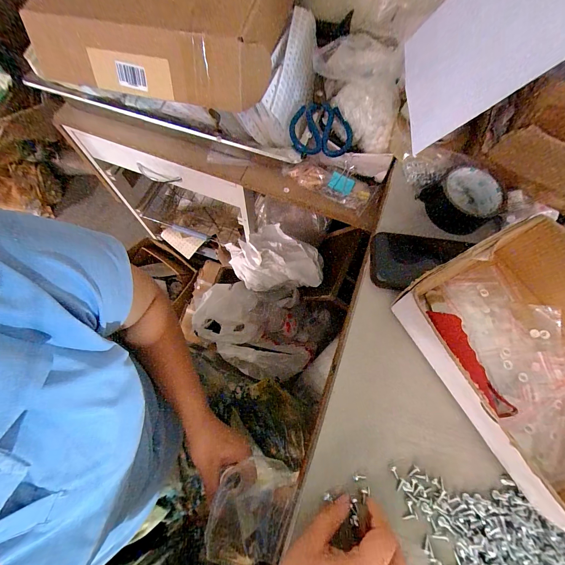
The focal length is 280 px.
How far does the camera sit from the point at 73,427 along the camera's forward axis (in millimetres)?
225

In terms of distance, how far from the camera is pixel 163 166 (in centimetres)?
58.9

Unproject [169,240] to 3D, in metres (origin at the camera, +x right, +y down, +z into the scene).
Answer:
(-0.407, -0.150, 1.003)

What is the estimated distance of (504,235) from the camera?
0.281 metres

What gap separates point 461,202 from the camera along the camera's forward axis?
0.441 metres

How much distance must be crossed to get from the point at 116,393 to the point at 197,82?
49.8 centimetres

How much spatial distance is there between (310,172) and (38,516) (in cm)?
53.4

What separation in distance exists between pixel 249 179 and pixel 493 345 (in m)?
0.463

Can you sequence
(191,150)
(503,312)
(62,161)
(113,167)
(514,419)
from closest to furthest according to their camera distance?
(514,419) → (503,312) → (191,150) → (113,167) → (62,161)

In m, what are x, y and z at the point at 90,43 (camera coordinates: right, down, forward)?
(-0.276, -0.345, 0.402)

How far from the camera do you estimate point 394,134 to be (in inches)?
18.08

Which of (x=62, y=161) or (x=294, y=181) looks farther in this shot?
(x=62, y=161)

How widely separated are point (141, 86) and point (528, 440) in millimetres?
672

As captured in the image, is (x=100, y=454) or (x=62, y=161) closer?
(x=100, y=454)

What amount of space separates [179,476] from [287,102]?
2.130 ft

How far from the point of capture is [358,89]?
18.99 inches

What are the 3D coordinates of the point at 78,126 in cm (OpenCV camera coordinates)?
(-41.4, -31.6, 56.7)

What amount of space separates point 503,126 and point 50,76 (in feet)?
2.324

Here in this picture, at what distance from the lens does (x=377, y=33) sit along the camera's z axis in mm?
487

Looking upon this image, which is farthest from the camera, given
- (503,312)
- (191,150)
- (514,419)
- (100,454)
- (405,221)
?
(191,150)

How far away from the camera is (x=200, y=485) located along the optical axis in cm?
46.9

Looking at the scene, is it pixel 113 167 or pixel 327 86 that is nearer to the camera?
pixel 327 86

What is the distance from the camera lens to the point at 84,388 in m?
0.224
